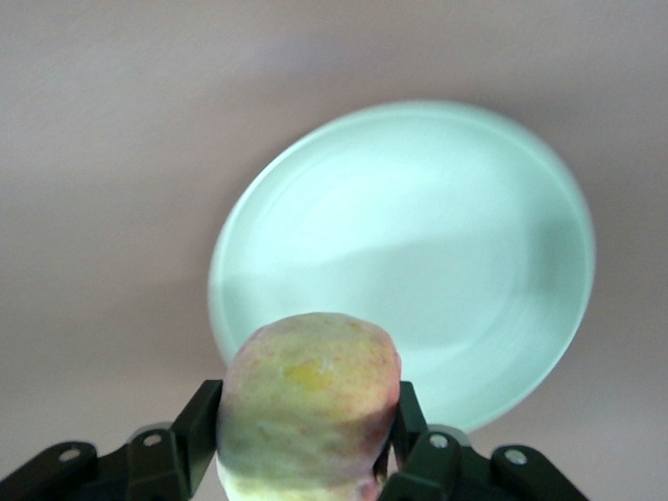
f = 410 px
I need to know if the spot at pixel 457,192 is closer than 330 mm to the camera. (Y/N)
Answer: Y
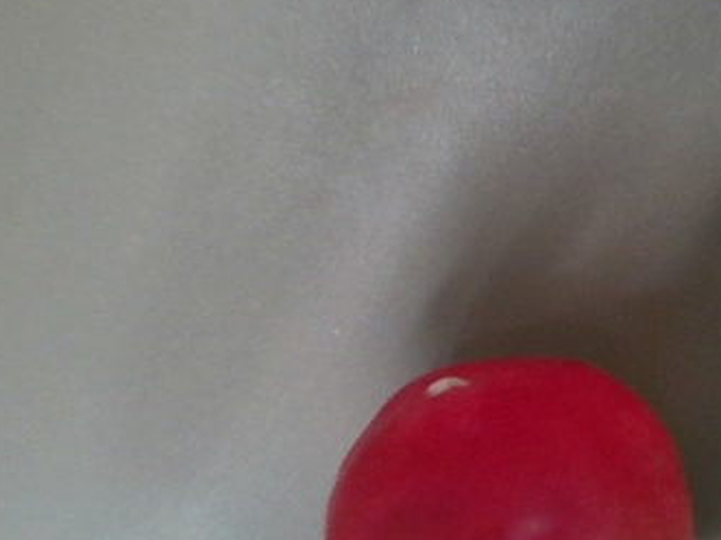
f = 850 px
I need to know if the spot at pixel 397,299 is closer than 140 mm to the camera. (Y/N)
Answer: N
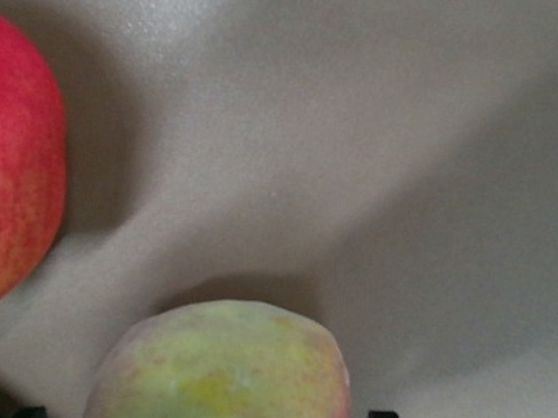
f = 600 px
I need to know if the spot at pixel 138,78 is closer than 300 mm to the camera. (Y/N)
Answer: Y
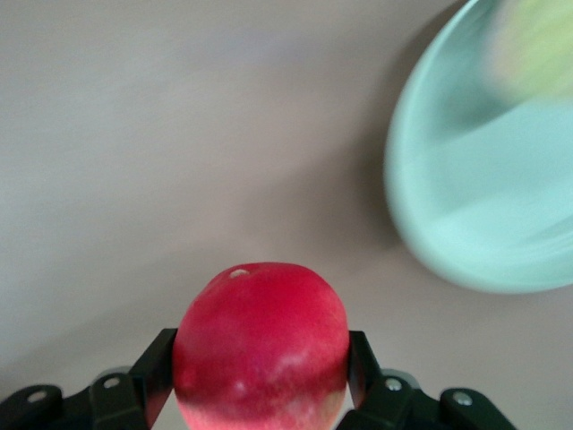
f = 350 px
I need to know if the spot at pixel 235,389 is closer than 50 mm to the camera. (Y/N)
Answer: N
